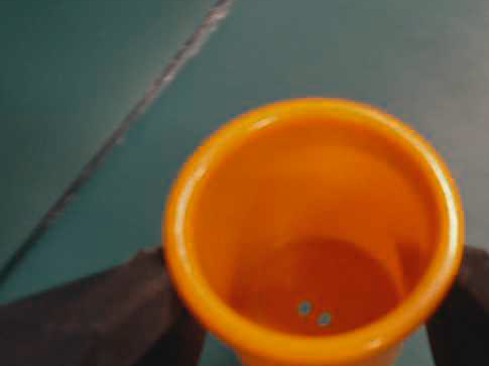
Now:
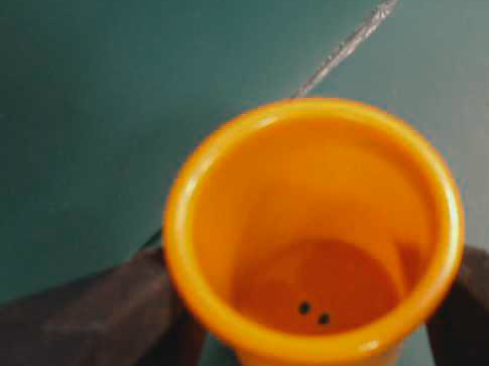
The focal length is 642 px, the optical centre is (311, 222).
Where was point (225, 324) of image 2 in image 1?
moved
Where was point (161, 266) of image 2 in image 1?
on the gripper
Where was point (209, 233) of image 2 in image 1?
moved
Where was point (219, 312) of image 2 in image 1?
moved
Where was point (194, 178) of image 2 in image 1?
moved
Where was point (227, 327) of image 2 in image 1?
moved
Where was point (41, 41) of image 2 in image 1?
out of view
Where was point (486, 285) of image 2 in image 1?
on the gripper
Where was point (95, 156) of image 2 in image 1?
out of view
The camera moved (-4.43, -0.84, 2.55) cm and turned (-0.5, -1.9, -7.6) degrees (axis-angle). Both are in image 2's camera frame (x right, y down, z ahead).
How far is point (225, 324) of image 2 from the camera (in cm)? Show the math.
In image 1: it moved, so can't triangulate
Depth ≈ 10.9 cm
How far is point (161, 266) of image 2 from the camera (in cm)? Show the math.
In image 1: it moves with the camera, so can't triangulate
Depth ≈ 11.7 cm
